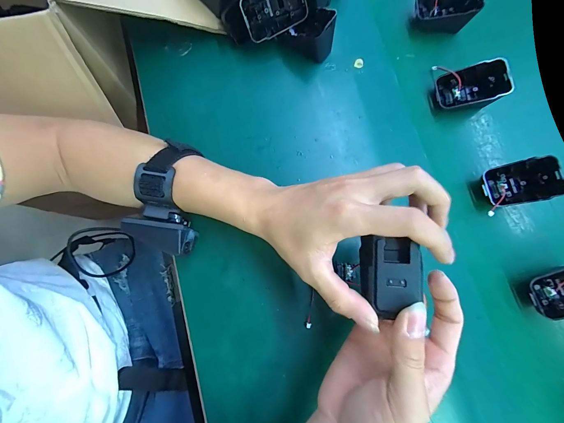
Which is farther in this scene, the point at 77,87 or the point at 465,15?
the point at 465,15

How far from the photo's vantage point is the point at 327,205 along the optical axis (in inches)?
7.46

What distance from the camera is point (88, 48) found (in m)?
0.289

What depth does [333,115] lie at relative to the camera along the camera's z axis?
31.5 centimetres

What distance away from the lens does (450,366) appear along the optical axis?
190 mm

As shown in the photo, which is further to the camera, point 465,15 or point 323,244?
point 465,15

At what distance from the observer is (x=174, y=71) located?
1.089ft

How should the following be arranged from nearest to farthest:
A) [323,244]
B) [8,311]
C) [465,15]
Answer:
[323,244] → [8,311] → [465,15]

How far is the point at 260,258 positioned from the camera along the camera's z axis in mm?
279

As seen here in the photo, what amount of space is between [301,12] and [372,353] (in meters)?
0.355

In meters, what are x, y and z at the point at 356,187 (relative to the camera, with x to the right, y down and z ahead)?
(0.054, -0.017, 0.192)

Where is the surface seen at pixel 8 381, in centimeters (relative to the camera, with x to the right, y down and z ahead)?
(-22.3, 13.9, 21.9)

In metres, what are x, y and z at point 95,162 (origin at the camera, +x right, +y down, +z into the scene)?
(-0.174, -0.045, 0.249)

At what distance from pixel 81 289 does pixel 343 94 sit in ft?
1.334

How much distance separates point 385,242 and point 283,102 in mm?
210

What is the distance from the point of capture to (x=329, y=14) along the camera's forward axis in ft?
0.969

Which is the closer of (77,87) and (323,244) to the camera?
(323,244)

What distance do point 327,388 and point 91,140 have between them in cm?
30.0

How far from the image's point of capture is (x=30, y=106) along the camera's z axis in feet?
0.900

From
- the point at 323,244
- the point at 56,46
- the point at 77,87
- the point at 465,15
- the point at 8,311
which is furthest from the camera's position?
the point at 465,15

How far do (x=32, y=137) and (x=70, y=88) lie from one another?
7.6cm

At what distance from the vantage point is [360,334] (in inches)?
9.26

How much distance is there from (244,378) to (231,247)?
0.422 feet
